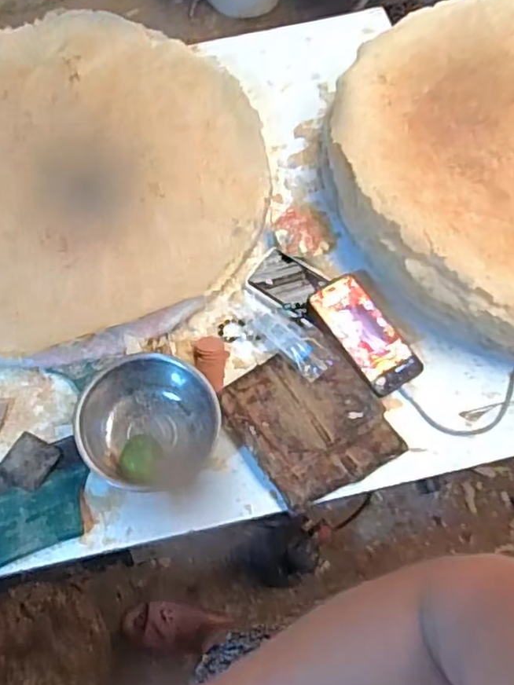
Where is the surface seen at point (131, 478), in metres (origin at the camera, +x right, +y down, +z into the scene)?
(-0.148, 0.161, 0.680)

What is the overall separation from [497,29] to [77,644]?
3.944 ft

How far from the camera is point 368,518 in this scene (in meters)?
1.40

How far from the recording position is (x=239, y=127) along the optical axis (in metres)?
0.94

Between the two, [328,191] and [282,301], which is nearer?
[282,301]

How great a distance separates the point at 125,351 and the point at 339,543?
2.764ft

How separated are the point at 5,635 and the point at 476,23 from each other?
1270 millimetres

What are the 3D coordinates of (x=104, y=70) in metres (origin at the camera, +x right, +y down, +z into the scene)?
(-0.245, -0.430, 0.954)

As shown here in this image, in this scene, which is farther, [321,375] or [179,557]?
[179,557]

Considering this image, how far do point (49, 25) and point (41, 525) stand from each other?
812 millimetres

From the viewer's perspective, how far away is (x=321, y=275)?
85.6 cm

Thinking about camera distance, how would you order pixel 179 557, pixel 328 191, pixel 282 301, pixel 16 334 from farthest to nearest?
pixel 179 557 > pixel 328 191 > pixel 282 301 > pixel 16 334

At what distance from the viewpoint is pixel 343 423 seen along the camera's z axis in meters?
0.75

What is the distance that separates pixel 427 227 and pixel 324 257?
139 mm

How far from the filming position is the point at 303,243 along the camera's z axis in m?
0.85

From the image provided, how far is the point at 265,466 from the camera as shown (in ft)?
2.33

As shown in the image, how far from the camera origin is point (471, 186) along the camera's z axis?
33.51 inches

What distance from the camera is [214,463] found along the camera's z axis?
720mm

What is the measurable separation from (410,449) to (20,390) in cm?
49.4

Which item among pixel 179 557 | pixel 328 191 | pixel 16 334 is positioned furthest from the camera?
pixel 179 557

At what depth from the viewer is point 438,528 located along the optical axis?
1.40 meters

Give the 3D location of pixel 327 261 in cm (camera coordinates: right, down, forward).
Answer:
(9.2, -11.0, 86.8)
